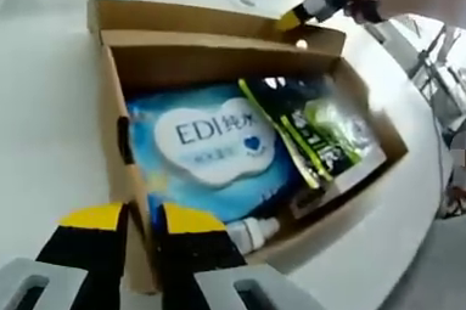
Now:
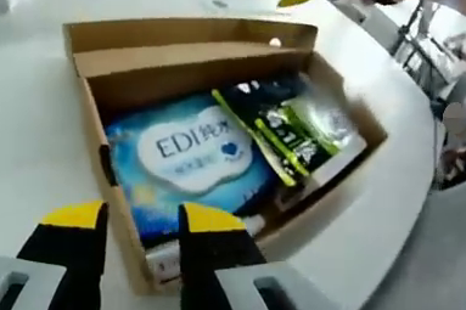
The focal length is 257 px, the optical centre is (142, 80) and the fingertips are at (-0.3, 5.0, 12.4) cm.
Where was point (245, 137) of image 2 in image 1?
[269, 133]
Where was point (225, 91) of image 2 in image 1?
[252, 83]
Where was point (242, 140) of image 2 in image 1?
[266, 135]
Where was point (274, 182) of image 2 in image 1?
[294, 184]
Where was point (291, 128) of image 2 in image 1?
[315, 130]
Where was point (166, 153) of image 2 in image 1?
[185, 140]
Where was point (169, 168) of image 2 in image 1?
[188, 156]
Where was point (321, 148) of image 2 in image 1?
[344, 155]
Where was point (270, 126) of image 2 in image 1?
[295, 125]
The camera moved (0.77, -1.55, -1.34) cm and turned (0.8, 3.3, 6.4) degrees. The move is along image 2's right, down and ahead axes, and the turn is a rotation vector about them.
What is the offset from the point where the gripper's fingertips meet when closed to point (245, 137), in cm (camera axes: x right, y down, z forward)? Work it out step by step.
Match in image 1: (269, 133)
Lens distortion: too large to triangulate
Depth ≈ 21.9 cm
Right of the camera ≈ 9.4 cm
Down from the camera ≈ 5.3 cm
From the fingertips = (right, down, depth) - fingertips = (9.4, 5.3, 21.9) - (-0.3, 5.0, 12.4) = (9.7, 0.3, 9.5) cm
If I closed now, would that point be between the fingertips? no
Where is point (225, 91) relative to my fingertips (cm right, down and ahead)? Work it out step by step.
Match in image 1: (252, 83)
Lens distortion: too large to triangulate
Depth ≈ 24.5 cm
Right of the camera ≈ 8.2 cm
Down from the camera ≈ 1.1 cm
From the fingertips = (right, down, depth) - fingertips = (8.2, 1.1, 24.5) - (-0.3, 5.0, 12.4) = (8.5, -3.9, 12.1) cm
If I closed now, would that point be between the fingertips? no
